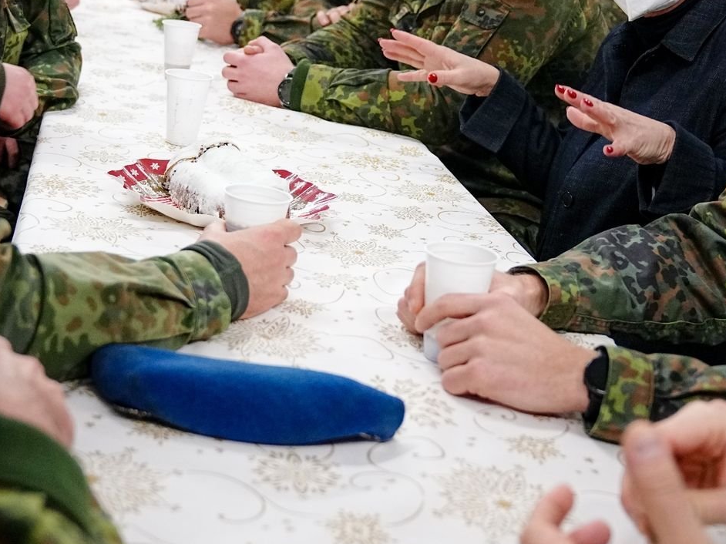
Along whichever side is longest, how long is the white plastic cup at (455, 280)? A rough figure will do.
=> 0.1 meters
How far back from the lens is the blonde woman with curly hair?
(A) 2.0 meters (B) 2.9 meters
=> A
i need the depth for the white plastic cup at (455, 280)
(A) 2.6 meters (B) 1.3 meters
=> B
